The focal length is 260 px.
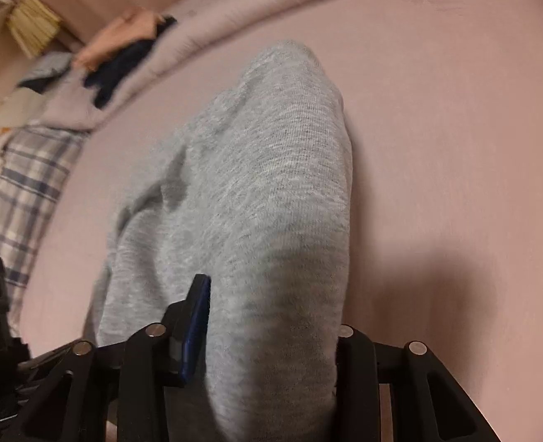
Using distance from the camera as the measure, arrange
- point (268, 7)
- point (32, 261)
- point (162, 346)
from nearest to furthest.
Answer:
point (162, 346) → point (268, 7) → point (32, 261)

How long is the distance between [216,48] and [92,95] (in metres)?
0.534

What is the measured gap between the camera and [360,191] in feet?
0.516

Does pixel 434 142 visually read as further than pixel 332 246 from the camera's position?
Yes

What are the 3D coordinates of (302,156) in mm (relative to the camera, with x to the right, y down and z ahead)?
(11, -23, 90)

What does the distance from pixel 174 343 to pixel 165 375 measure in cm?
1.1

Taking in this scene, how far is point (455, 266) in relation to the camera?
0.108 m

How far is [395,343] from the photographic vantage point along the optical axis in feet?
0.348

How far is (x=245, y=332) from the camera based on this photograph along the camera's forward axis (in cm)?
6.6

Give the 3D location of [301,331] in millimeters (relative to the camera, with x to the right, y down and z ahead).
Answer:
(8, 29, 64)

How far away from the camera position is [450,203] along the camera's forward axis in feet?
0.405

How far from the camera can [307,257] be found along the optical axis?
2.84 inches

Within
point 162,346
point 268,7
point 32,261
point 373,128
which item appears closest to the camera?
point 162,346

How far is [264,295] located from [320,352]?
22mm

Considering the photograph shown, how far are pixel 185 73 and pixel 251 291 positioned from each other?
1.832 ft

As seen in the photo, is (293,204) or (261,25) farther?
(261,25)

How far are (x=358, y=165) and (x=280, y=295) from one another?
0.424ft

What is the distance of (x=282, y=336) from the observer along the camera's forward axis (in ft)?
0.207

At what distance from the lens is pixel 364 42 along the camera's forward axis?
0.239 m

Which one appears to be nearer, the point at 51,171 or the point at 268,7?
the point at 268,7

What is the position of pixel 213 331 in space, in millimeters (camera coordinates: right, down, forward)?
(-17, 34, 73)

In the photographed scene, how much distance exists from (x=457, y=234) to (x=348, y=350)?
0.099 meters

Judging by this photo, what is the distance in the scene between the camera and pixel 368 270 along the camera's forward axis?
5.20 inches
